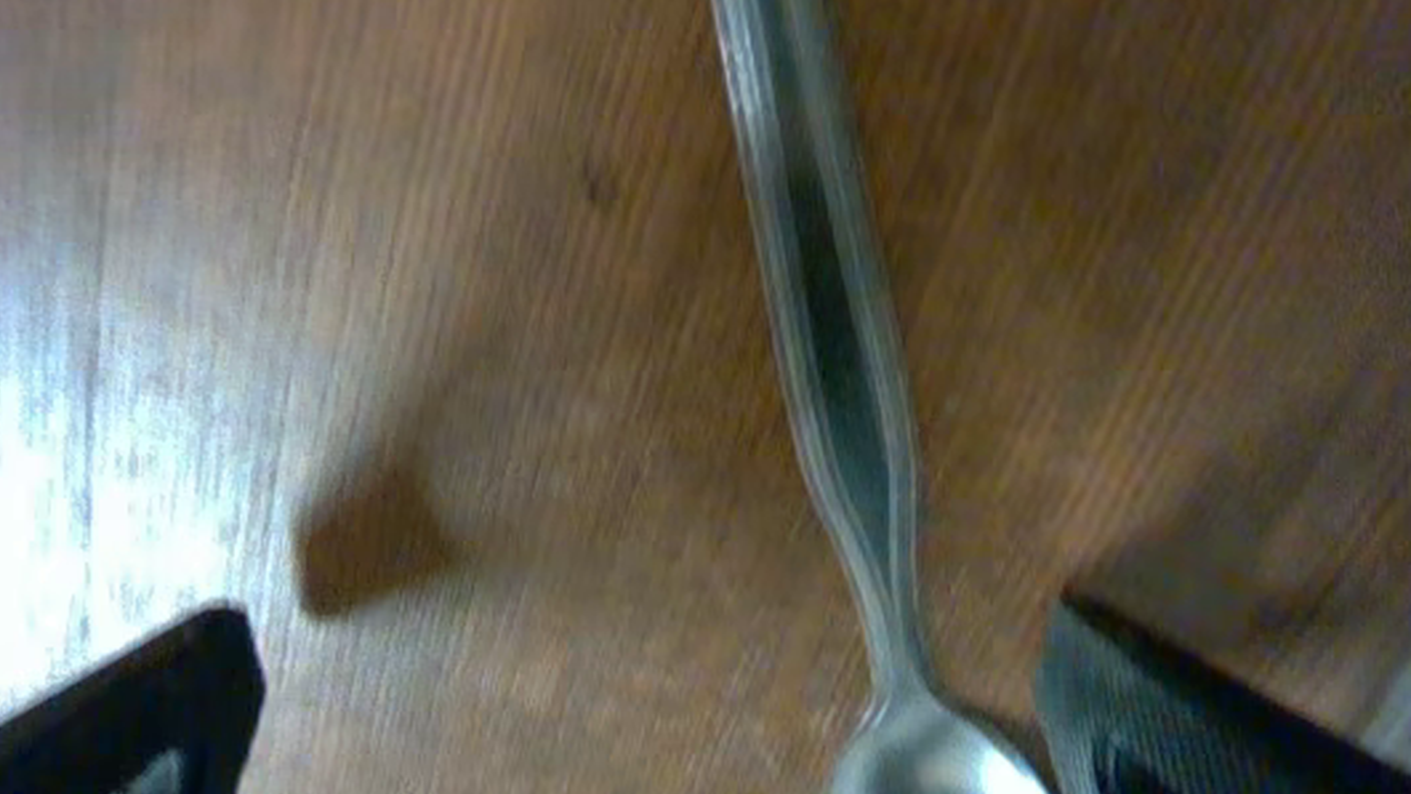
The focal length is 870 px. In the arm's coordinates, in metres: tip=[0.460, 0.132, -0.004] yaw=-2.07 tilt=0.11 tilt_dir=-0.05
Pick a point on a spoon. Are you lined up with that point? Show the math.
Spoon: at (927, 763)
Going straight down, the gripper lands at: (649, 616)
Error right in the image ≈ 0.034 m
Error up in the image ≈ -0.019 m
Image right, in the arm's axes = (cos(yaw), sin(yaw)) = (cos(-2.07), sin(-2.07)) = (-0.479, -0.878)
Image up, in the arm's axes = (-sin(yaw), cos(yaw)) = (0.878, -0.479)
Move = error right × image right + error up × image up = 0.034 × (-0.479, -0.878) + (-0.019) × (0.878, -0.479) = (-0.033, -0.021) m
New position = tip + move = (0.460, 0.132) + (-0.033, -0.021) = (0.427, 0.111) m
Distance to move = √((-0.033)² + (-0.021)²) = 0.039 m
Lined up (within 0.02 m)? 0.039 ≥ 0.02, so no
